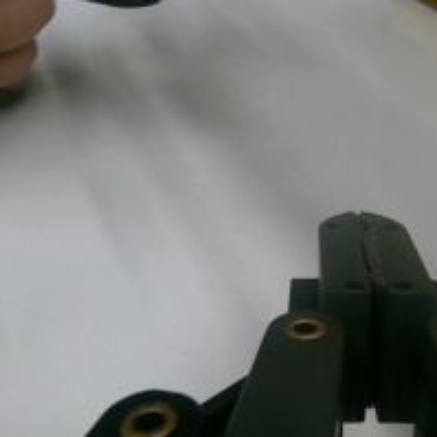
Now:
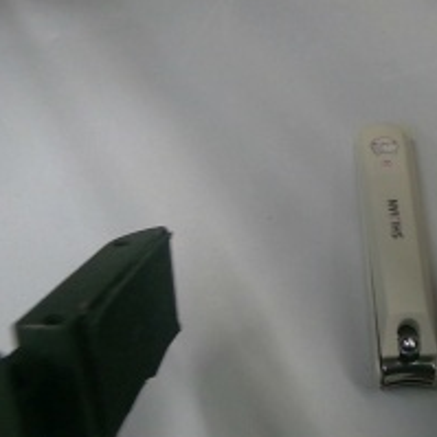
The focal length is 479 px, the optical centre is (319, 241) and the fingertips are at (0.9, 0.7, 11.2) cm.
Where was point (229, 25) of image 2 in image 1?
[374, 182]
